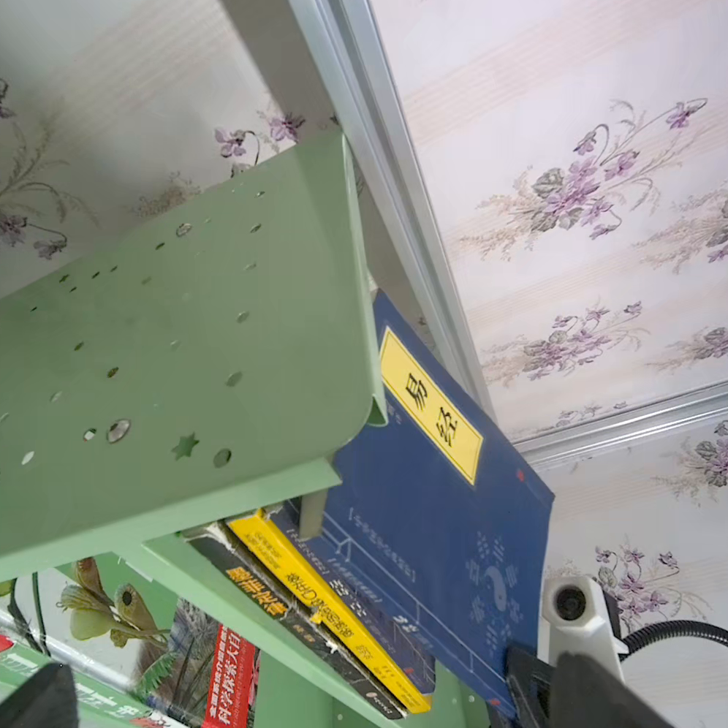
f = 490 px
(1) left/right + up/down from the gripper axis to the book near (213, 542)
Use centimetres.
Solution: Left by 3.7 centimetres, down by 2.8 centimetres
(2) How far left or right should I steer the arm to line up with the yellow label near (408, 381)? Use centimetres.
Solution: Right by 4.4 centimetres
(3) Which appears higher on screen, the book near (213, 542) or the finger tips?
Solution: The book near (213, 542)
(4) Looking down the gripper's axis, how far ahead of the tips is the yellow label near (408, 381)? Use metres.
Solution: Approx. 0.159 metres
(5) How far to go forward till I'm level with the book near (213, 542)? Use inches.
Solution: Approx. 2.7 inches
